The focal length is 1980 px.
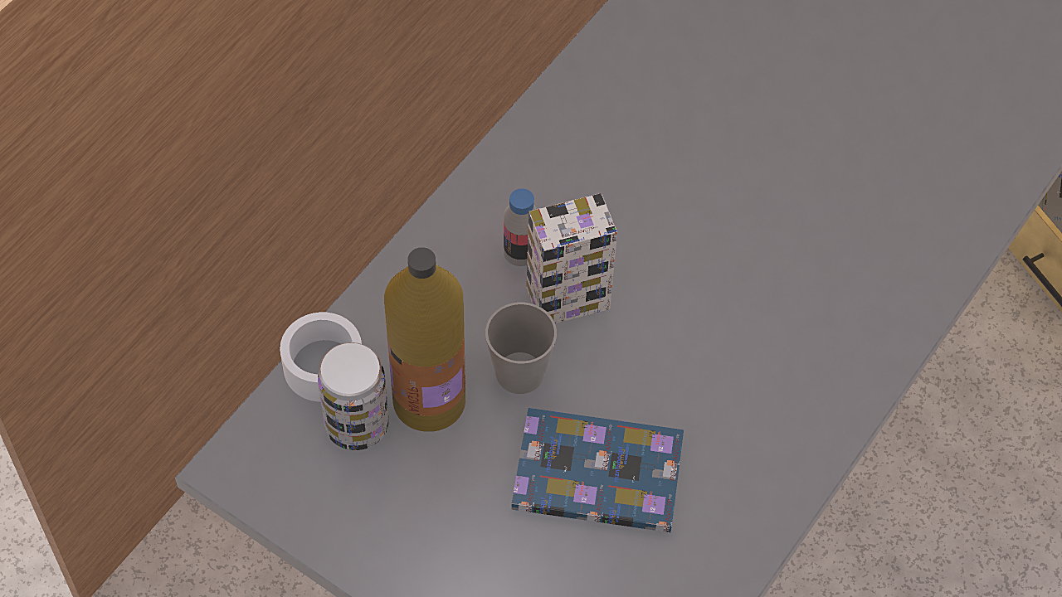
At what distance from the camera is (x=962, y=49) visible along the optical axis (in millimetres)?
2687

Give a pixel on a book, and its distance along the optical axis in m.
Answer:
[598, 470], 2.320 m

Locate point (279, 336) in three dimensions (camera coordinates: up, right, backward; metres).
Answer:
(-0.061, -0.408, -3.201)

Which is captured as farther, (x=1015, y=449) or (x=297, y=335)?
(x=1015, y=449)

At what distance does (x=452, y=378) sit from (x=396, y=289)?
0.539 ft

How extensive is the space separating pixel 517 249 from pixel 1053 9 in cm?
85.6

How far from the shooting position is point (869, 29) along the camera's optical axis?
2703mm

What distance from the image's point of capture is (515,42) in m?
3.406

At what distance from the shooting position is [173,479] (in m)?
3.142

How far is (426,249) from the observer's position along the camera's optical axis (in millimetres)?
2127

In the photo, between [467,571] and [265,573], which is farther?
[265,573]

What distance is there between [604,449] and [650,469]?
0.060m

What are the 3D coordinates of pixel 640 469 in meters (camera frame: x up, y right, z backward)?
(-0.201, 0.129, -2.322)

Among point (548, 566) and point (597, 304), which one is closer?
point (548, 566)

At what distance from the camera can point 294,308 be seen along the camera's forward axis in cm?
319.5

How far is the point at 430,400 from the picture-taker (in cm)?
229.5

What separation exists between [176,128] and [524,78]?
1.071 meters

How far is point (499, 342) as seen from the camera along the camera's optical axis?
238.0 centimetres
